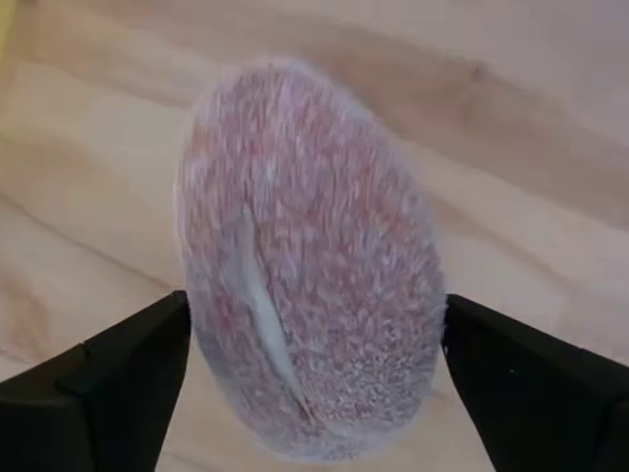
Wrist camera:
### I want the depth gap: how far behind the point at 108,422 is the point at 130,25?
about 7.5 cm

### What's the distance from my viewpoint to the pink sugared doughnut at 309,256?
about 9.9 cm

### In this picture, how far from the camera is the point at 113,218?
about 14.4 cm

